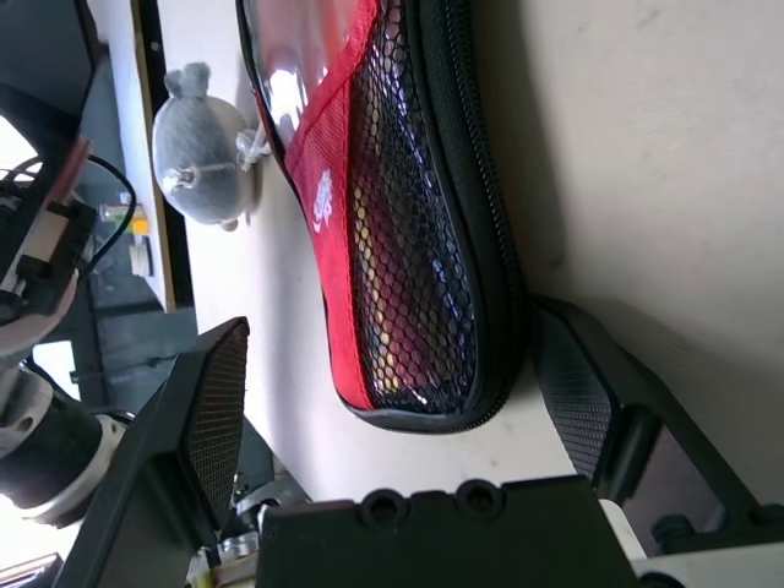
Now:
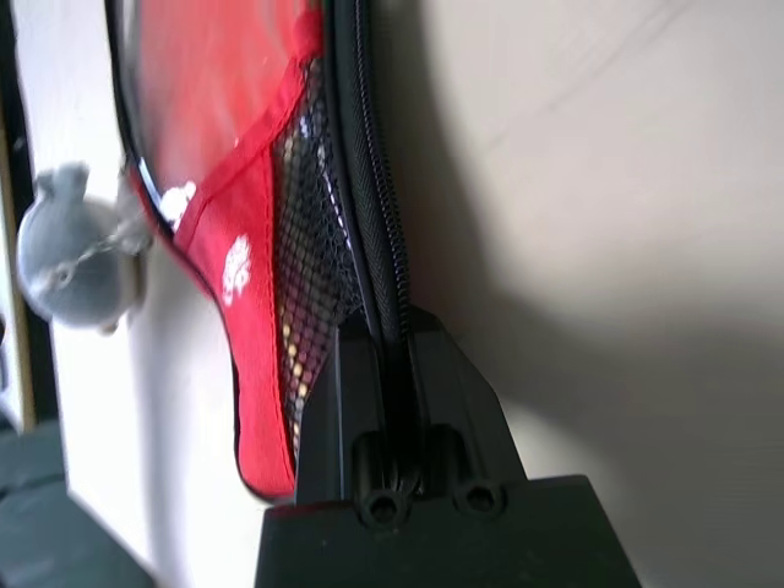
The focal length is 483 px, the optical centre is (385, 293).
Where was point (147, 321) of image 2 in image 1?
[266, 219]
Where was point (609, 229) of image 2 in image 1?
[744, 194]
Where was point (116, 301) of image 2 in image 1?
[236, 203]
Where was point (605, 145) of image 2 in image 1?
[763, 80]
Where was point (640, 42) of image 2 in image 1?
out of view
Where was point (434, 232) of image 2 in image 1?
[532, 169]
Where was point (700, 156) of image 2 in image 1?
out of view
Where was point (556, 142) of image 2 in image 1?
[694, 72]
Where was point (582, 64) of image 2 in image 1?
out of view
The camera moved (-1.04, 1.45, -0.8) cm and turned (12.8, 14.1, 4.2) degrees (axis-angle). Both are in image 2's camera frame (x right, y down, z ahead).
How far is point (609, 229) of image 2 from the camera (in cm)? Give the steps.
Same point in image 1: (744, 194)
Lens distortion: small
Without the rotation = (744, 194) rotated by (-12.8, -14.1, -4.2) degrees = (577, 291)
Shift in y = 291 - 229 = 62 px
Pixels from centre = 291 - 293 = -2 px
Depth = (focal length · move down - pixels from centre · move ahead) / shift = (483 · 1.45 - (-2) · (-0.8)) / 62 = (700.35 - 1.6) / 62 = 698.75 / 62 = 11.3 cm
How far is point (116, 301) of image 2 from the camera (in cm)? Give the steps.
Same point in image 1: (236, 203)
Lens distortion: small
Without the rotation = (236, 203) rotated by (-12.8, -14.1, -4.2) degrees = (92, 325)
Shift in x = 92 - 116 = -24 px
Pixels from centre = 92 - 385 = -293 px
Depth = (focal length · move right - pixels from centre · move ahead) / shift = (483 · (-1.04) - (-293) · (-0.8)) / (-24) = (-502.32 - 234.4) / (-24) = -736.72 / (-24) = 30.7 cm
